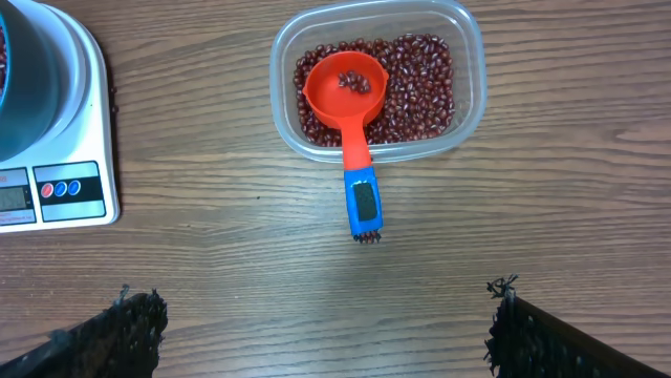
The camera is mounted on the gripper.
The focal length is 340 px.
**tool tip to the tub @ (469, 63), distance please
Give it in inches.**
approximately 9.1 inches

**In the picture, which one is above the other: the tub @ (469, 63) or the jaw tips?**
the tub @ (469, 63)

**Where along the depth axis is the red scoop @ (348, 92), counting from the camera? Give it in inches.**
approximately 11.7 inches

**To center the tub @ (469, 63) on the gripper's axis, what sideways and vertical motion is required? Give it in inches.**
right by 4.0 inches and up by 2.0 inches

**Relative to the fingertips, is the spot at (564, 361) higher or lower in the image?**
lower

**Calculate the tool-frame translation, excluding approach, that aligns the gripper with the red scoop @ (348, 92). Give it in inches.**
right by 0.5 inches and up by 0.9 inches

